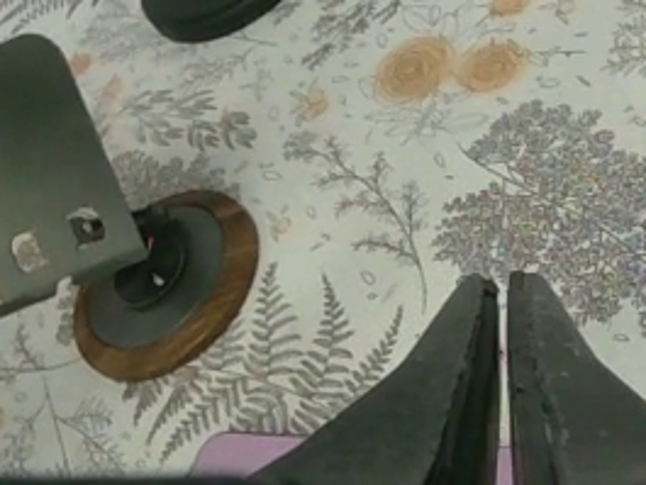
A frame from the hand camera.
I'm wondering how far the spot at pixel (x=639, y=420) is from the spot at pixel (x=6, y=264). (in centimeters) Answer: 38.4 cm
camera to the spot at pixel (x=6, y=264) distance pls
(in centimeters) Answer: 44.4 cm
Need the farther of the spot at pixel (x=639, y=420) and the spot at pixel (x=147, y=339) from the camera. Answer: the spot at pixel (x=147, y=339)
camera to the spot at pixel (x=1, y=218) distance pls
(in centimeters) Answer: 44.1 cm
What's the spatial distance between the spot at pixel (x=330, y=123) and the spot at pixel (x=147, y=339)? (in centimeters) Answer: 12.5 cm
distance from camera to the spot at pixel (x=127, y=152)? (in centimeters) Answer: 56.3 cm
How far from the spot at pixel (x=630, y=425) is the spot at pixel (x=127, y=152)? (in centimeters) Answer: 49.4 cm
distance camera the spot at pixel (x=330, y=123)
(in centimeters) Answer: 49.4 cm
